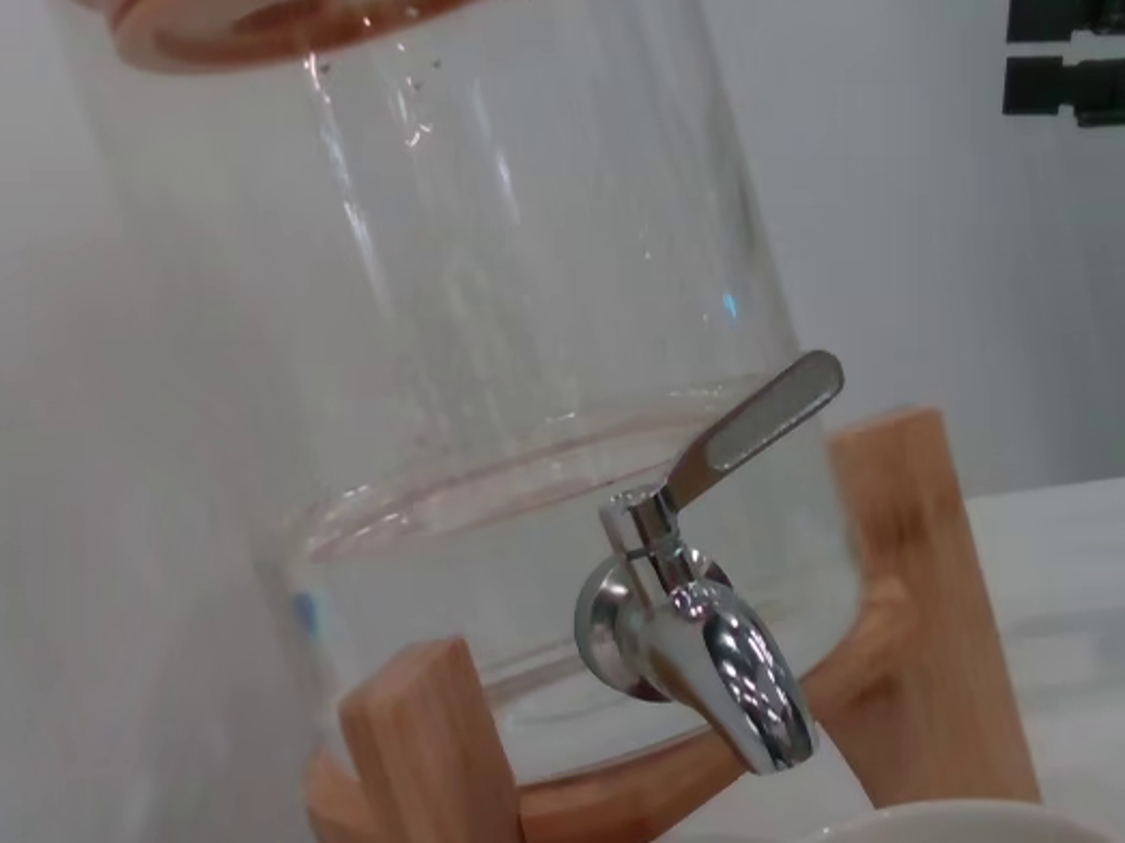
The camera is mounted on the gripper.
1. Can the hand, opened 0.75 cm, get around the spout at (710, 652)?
nope
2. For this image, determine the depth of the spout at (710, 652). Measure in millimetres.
Roughly 239 mm.
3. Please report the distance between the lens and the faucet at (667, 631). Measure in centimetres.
24.6 cm, roughly.
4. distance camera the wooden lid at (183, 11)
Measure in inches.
The camera is 11.2 in from the wooden lid at (183, 11).
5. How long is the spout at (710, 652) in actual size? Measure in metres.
Probably 0.037 m.
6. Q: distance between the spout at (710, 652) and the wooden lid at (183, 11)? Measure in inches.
I'd say 6.9 in.
